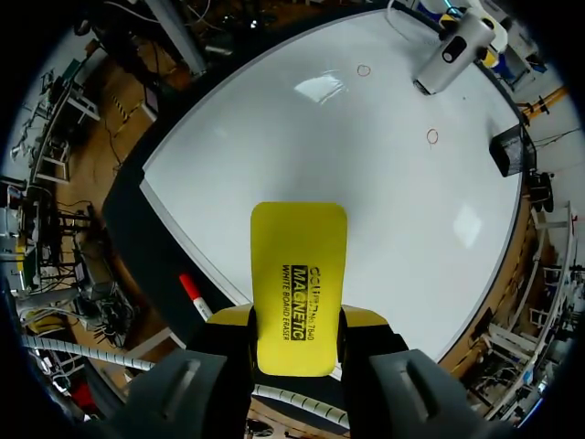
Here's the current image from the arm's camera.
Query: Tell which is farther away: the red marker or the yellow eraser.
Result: The red marker.
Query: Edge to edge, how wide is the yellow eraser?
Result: 4.6 cm.
